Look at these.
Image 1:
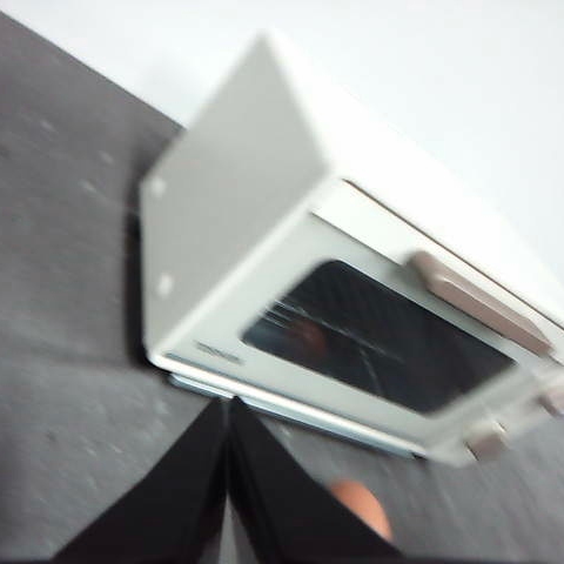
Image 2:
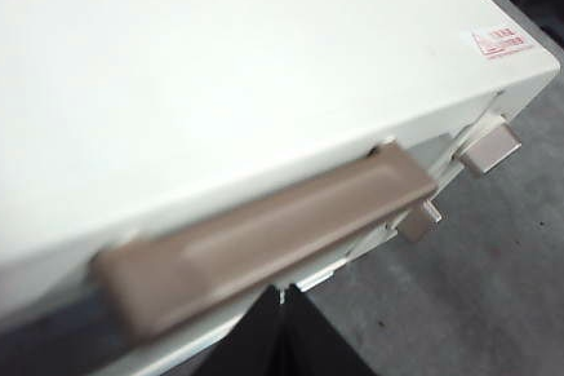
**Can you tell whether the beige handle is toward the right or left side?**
left

